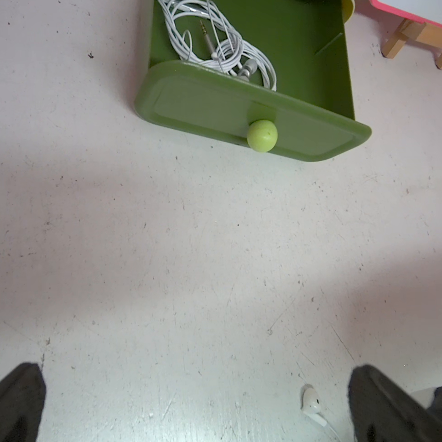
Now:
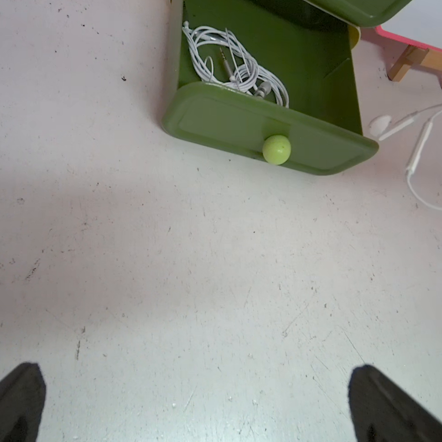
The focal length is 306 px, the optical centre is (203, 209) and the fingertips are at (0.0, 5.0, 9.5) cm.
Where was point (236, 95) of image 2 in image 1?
[216, 76]
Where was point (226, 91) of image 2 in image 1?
[205, 72]
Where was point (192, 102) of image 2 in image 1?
[167, 83]
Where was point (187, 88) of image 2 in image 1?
[161, 67]
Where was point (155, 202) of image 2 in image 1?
[128, 196]
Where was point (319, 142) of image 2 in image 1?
[308, 127]
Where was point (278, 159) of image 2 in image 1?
[264, 146]
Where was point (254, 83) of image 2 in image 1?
[239, 60]
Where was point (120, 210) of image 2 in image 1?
[88, 206]
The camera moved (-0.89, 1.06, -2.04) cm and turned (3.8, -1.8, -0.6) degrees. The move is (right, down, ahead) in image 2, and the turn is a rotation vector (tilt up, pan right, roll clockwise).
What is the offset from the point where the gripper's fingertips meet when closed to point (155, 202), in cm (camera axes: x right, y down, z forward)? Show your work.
In image 1: (128, 196)
Lens distortion: small
Corrected for the turn = (128, 196) rotated by (-3.8, 1.8, 0.6) degrees = (138, 216)
Disparity in x = 138 − 155 = -17 px
Pixels from centre = 138 − 203 = -65 px
Depth = (focal length × move right − pixels from centre × move ahead) / disparity = (306 × (-0.89) − (-65) × (-2.04)) / (-17) = (-272.34 − 132.6) / (-17) = -404.94 / (-17) = 23.8 cm
Right of the camera = (x − centre x) × depth / focal length = (155 − 203) × 23.8 / 306 = -3.7 cm
Down from the camera = (y − centre y) × depth / focal length = (202 − 209) × 23.8 / 306 = -0.5 cm
Offset = (right, down, depth) − fingertips = (-3.7, -0.5, 23.8) − (0.0, 5.0, 9.5) = (-3.7, -5.5, 14.3) cm
Between the fingers? no
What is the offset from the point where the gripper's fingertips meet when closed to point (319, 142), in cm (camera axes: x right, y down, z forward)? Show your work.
In image 1: (308, 127)
Lens distortion: small
Corrected for the turn = (308, 127) rotated by (-3.8, 1.8, 0.6) degrees = (318, 149)
Disparity in y = 149 − 142 = 7 px, too small to triangulate
Depth by eye ≈ 26.4 cm
Right of the camera ≈ 10.0 cm
Down from the camera ≈ -5.4 cm
Offset = (right, down, depth) − fingertips = (10.0, -5.4, 26.4) − (0.0, 5.0, 9.5) = (10.0, -10.4, 16.9) cm
Between the fingers? no
